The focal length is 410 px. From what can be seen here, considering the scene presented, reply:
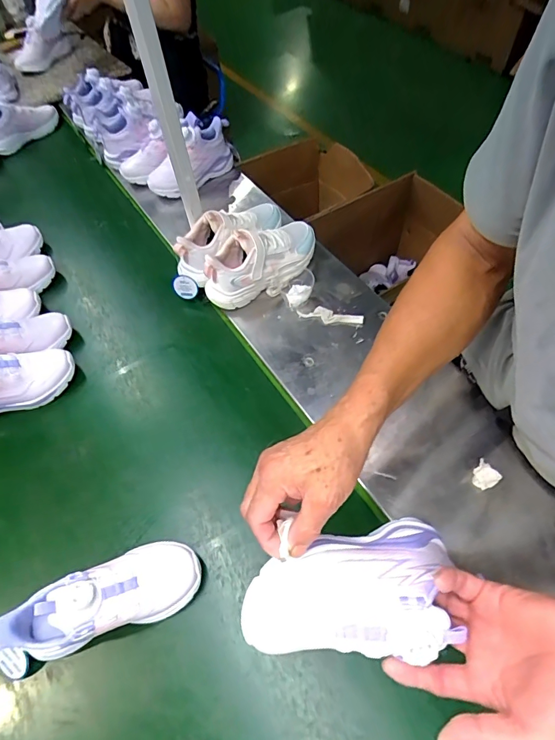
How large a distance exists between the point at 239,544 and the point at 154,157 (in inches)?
34.44

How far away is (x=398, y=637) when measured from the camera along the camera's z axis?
0.330 m

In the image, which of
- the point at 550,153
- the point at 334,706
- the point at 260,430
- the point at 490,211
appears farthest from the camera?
the point at 260,430

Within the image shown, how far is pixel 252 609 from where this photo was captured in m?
0.355

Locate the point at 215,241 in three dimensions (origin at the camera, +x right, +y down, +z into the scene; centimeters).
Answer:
(-10.9, -22.6, 72.8)

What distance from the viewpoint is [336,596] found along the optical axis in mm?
353

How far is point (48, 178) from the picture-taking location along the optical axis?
118.7cm

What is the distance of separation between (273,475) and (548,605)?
0.222m

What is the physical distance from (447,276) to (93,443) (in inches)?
22.39

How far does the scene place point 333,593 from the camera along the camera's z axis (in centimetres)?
35.5

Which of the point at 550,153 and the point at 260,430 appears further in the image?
the point at 260,430

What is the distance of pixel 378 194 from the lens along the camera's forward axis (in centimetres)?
126.8

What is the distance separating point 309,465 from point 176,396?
0.396 metres

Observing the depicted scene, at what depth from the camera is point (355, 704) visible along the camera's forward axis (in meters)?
0.467

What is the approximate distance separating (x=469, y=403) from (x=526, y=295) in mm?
358

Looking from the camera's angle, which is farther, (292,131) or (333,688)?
(292,131)

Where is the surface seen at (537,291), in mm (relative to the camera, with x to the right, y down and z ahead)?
(189, -57, 301)

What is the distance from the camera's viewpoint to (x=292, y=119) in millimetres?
2271

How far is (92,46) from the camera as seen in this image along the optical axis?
132.4cm

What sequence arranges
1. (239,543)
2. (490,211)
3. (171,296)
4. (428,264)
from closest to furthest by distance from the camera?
(490,211) → (428,264) → (239,543) → (171,296)

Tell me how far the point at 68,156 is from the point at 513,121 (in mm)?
1225

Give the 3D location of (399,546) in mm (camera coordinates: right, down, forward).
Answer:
(115, 168, 392)

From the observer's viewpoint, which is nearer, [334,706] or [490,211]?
[490,211]
